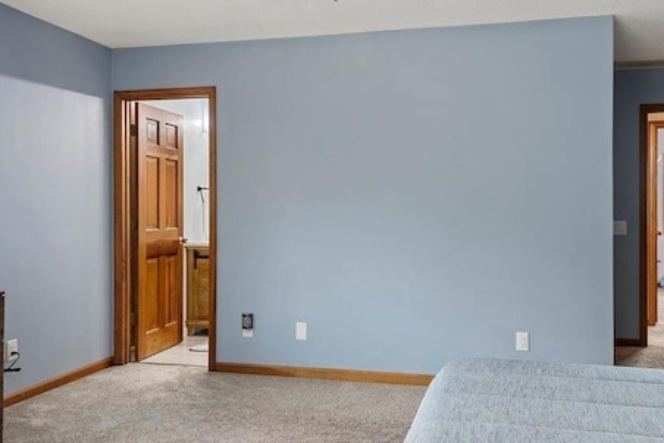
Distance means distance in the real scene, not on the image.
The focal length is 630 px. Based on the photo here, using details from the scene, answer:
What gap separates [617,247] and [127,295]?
407cm

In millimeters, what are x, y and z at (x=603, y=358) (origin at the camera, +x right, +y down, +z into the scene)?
(1708, 865, 3879)

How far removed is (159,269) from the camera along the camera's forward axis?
5.21m

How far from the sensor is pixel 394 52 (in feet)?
13.8

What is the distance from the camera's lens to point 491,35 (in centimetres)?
403

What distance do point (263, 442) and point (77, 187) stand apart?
232 centimetres

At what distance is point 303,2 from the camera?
3.65 meters

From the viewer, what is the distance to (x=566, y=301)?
394 cm

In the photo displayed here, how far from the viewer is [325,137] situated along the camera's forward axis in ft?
14.3

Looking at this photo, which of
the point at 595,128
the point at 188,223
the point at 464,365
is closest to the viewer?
the point at 464,365

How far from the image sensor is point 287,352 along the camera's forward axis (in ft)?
14.5

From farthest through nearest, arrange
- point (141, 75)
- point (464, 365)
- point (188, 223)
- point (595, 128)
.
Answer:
1. point (188, 223)
2. point (141, 75)
3. point (595, 128)
4. point (464, 365)

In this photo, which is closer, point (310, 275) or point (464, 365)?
point (464, 365)

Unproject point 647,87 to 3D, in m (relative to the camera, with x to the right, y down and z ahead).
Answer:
(2.72, -1.16, 5.27)

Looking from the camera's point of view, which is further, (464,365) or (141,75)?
(141,75)

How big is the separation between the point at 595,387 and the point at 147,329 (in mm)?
3914

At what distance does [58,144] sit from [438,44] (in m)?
2.59

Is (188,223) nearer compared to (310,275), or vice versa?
(310,275)

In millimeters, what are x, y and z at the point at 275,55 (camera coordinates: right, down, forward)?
(-395, -1178, 4456)

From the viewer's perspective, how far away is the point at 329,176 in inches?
171

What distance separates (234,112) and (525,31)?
6.79ft

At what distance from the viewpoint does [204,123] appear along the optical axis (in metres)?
6.37

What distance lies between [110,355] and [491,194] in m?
3.03
